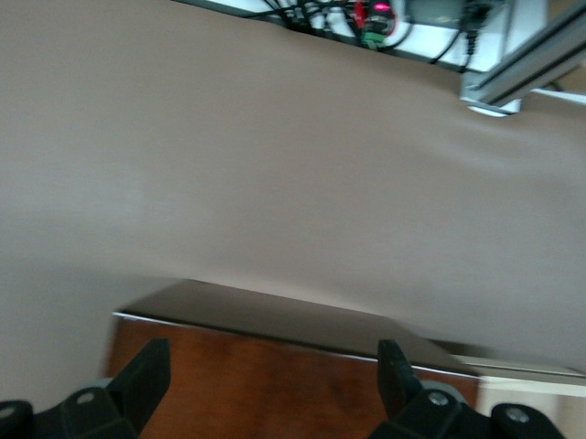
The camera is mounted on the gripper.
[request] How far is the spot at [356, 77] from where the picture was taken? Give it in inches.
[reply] 18.7 inches.
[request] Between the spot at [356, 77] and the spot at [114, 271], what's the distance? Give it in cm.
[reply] Just about 40.0 centimeters.
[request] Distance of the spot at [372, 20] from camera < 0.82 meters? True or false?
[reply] true
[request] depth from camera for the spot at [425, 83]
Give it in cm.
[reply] Close to 48.3 centimeters.
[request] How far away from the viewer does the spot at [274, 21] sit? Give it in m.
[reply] Roughly 0.474 meters from the viewpoint.
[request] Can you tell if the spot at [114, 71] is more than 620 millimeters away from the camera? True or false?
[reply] false
